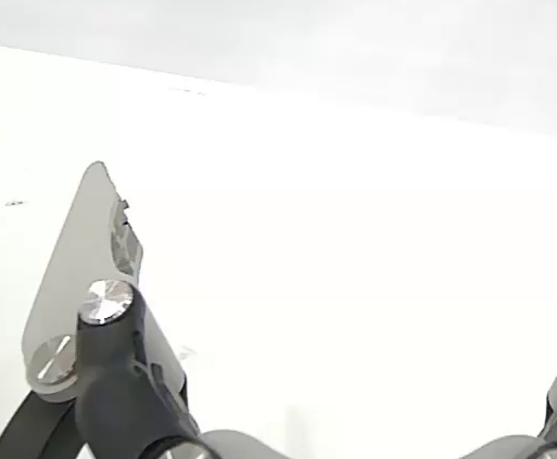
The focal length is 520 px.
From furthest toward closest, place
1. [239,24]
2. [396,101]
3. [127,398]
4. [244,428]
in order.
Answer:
[239,24], [396,101], [244,428], [127,398]

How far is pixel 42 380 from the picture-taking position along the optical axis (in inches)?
3.89

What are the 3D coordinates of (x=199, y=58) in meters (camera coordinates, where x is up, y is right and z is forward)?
(0.478, -0.251, 1.519)

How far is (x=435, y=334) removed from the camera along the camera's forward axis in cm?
31.5

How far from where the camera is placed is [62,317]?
0.346ft

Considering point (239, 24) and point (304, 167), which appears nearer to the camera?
point (304, 167)

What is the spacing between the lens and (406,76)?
148.1cm

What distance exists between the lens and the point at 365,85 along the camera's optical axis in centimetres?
145.8

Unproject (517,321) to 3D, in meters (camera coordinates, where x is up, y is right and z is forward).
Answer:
(-0.061, 0.141, 0.316)

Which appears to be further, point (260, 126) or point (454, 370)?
point (260, 126)

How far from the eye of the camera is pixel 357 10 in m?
1.670

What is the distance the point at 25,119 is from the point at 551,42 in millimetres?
1668

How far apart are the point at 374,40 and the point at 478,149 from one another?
1292 millimetres

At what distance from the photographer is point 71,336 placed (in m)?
0.102

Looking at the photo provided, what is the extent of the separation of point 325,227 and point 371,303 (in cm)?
6.2

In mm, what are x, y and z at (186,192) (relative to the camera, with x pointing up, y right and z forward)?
(24, -67, 382)

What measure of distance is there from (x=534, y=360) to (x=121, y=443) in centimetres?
28.1

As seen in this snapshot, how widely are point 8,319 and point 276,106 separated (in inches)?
8.65

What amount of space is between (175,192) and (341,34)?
4.465 ft

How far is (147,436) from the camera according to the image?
0.080 meters

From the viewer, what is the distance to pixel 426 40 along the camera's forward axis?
1578 mm

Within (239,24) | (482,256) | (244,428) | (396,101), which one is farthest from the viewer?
(239,24)

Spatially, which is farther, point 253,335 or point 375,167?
point 375,167
